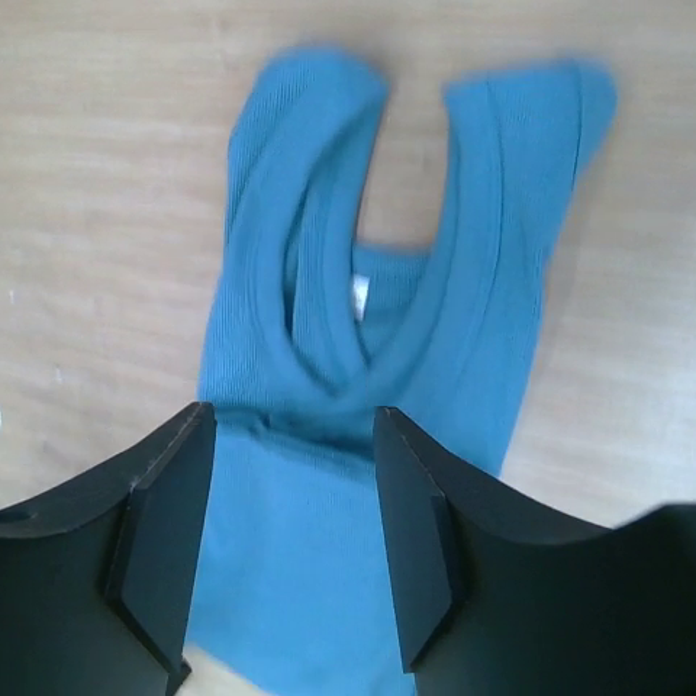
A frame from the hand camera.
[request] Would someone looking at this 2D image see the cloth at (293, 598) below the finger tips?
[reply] yes
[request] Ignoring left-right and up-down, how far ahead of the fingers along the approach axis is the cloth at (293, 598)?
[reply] 1.1 centimeters
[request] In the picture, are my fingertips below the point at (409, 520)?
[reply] no
